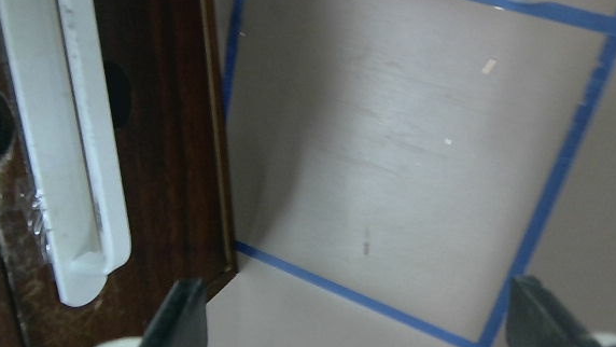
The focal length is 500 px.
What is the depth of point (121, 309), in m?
0.30
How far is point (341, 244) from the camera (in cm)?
38.8
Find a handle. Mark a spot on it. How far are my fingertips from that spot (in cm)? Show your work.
Where the fingertips would meet: pixel (355, 287), depth ≈ 15.9 cm
Handle: pixel (61, 125), depth ≈ 24.1 cm
Ahead = object depth - fingertip depth = 24.1 - 15.9 = 8.2 cm
Right of the fingertips ≈ -13.4 cm
Down from the fingertips ≈ -5.8 cm
Total distance = sqrt(ahead^2 + right^2 + down^2) = sqrt(8.2^2 + (-13.4)^2 + (-5.8)^2) = 16.7 cm
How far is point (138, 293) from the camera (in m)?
0.31
